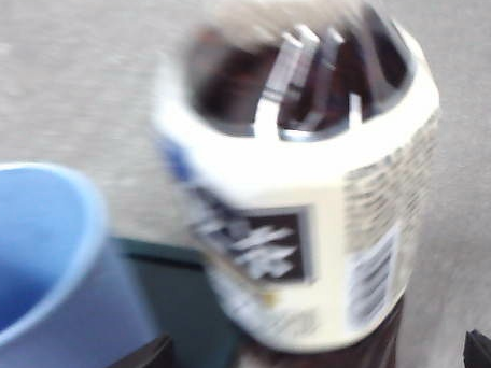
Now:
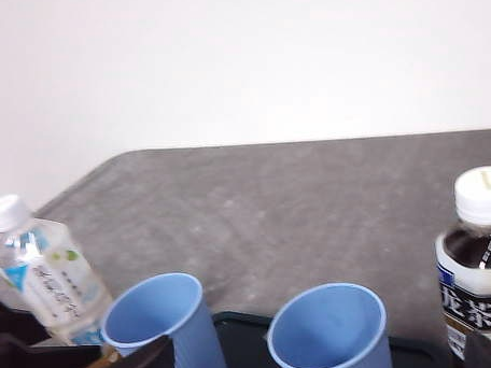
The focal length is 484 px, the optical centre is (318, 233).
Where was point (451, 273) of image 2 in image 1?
[187, 150]
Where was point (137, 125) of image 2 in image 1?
out of view
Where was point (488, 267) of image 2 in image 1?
[275, 135]
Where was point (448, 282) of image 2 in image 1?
[182, 172]
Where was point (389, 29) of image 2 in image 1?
out of view
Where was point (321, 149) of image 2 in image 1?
out of view
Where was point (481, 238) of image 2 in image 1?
[261, 47]
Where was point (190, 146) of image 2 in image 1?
out of view
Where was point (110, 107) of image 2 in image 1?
out of view
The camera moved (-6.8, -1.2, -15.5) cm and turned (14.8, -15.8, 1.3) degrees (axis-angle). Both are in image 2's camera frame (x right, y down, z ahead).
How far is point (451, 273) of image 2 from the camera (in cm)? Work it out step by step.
Same point in image 1: (187, 150)
Lens distortion: small
Without the rotation = (187, 150) rotated by (-14.8, 15.8, -1.3) degrees = (324, 279)
Disparity in x = 324 − 451 = -127 px
Pixels from centre = 324 − 318 = 6 px
Depth = (focal length × move right − pixels from centre × move ahead) / disparity = (484 × (-6.8) − 6 × (-15.5)) / (-127) = (-3291.2 − (-93)) / (-127) = -3198.2 / (-127) = 25.2 cm
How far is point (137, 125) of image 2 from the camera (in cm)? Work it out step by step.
Same point in image 1: out of view, so can't triangulate
Depth by eye ≈ 97.2 cm
